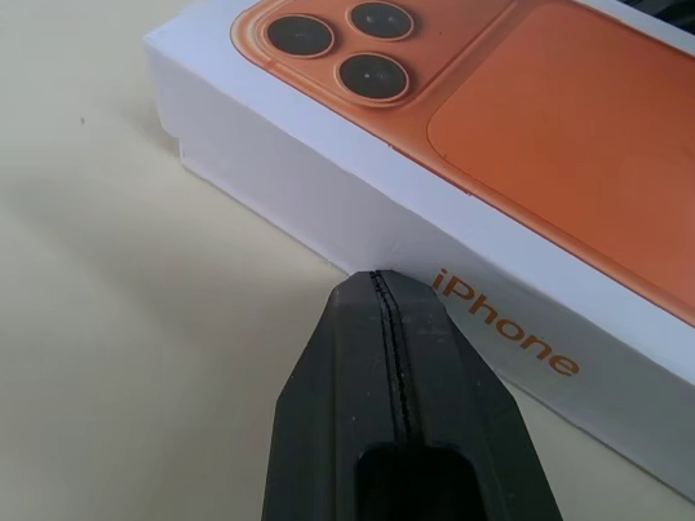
Less than 10 cm from the camera: is that where the surface at (16, 513) is? Write 1 for yes and 0 for no.
Answer: 1
quick check: the surface at (344, 54) or the surface at (634, 361) closer to cam?
Answer: the surface at (634, 361)
i need the depth for the surface at (587, 393)
Answer in cm.
Answer: 9.2 cm
Find the real distance, not the image one, between the surface at (634, 361) and the surface at (583, 329). Answer in cm.
Answer: 0.9 cm
Quick one: the surface at (273, 58) or the surface at (561, 8), which is farther out from the camera?
Answer: the surface at (561, 8)
what is distance of the surface at (583, 329) to the camera
Answer in cm.
Answer: 8.0 cm
Let me check the distance from the surface at (561, 8) to the surface at (344, 54). Answer in cm.
Answer: 6.0 cm
